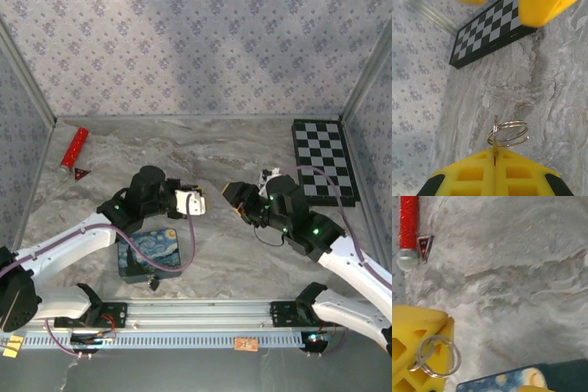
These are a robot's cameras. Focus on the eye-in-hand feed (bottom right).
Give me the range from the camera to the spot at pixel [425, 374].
Maybe 14.6 cm.
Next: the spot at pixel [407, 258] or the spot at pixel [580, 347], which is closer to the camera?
The closer one is the spot at pixel [580, 347].
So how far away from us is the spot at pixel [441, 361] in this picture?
About 14.9 cm.
